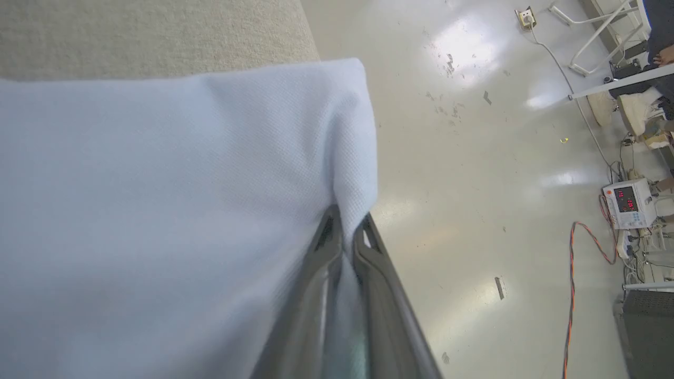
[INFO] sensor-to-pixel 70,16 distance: 11.5 cm
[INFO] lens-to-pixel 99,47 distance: 12.0 cm
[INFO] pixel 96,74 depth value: 11.7 cm
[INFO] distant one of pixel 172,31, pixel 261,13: pixel 261,13
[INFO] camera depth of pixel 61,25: 11.3 cm
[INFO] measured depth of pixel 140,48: 13.1 cm
